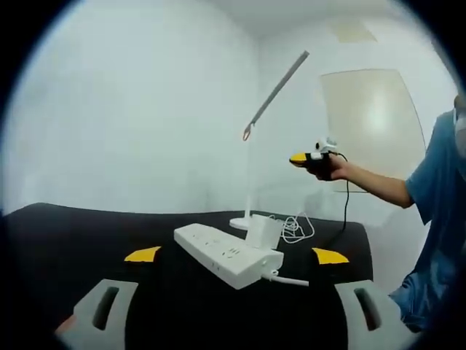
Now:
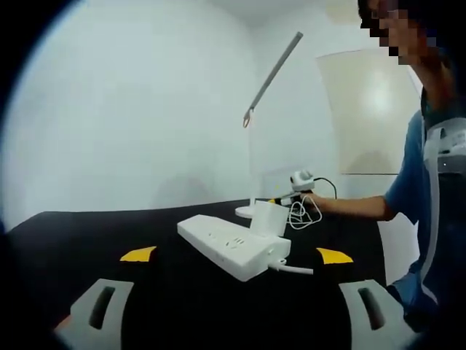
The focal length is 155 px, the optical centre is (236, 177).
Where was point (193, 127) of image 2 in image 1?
[194, 136]
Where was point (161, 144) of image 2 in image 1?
[162, 150]
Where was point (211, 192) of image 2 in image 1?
[207, 202]
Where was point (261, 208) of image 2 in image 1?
[256, 221]
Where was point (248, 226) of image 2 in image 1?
[244, 237]
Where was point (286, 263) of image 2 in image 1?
[278, 274]
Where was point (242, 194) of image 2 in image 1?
[236, 206]
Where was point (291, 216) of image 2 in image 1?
[285, 230]
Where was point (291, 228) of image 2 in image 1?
[284, 242]
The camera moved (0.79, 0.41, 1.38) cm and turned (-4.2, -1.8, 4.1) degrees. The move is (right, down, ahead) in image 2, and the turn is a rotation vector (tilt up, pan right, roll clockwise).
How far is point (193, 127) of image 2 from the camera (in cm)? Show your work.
Match in image 1: (194, 136)
Lens distortion: small
Corrected for the turn = (194, 136) rotated by (4.2, 1.8, -4.1) degrees = (195, 127)
Disparity in x = 195 − 193 = 2 px, too small to triangulate
Estimated depth ≈ 68.4 cm
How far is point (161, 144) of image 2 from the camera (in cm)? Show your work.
Match in image 1: (162, 150)
Lens distortion: too large to triangulate
Estimated depth ≈ 57.6 cm
